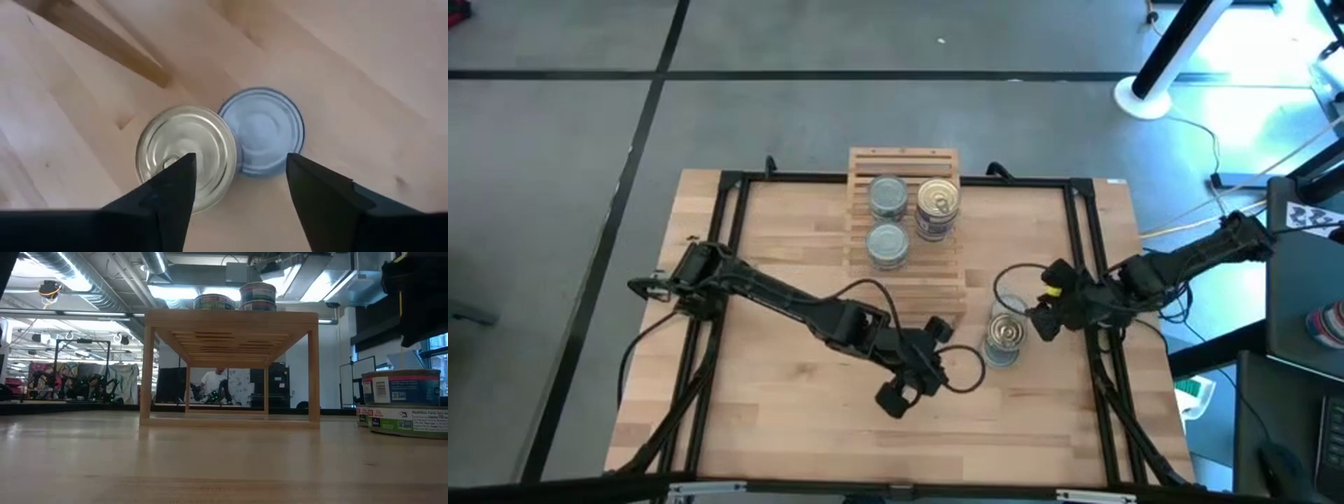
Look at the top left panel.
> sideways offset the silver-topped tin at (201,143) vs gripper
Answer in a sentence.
The lateral move that lines the hand up with the silver-topped tin at (201,143) is 2.7 cm to the left.
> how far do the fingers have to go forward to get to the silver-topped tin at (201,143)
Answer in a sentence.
Measured along the approach axis, the fingertips are short of the silver-topped tin at (201,143) by 6.6 cm.
